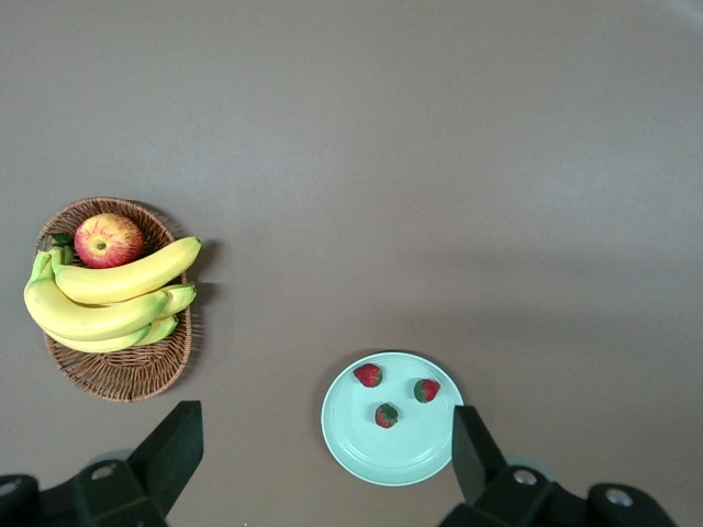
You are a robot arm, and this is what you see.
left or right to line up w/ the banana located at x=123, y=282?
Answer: Left
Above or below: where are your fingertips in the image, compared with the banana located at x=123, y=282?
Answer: Below
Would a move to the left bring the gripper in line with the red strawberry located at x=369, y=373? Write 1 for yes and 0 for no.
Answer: 0
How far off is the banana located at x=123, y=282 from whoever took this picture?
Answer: 504 mm
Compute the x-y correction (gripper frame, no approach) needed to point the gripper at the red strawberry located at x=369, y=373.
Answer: Right by 29 mm, down by 117 mm
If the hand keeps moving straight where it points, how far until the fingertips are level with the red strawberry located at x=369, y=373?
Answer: 405 mm
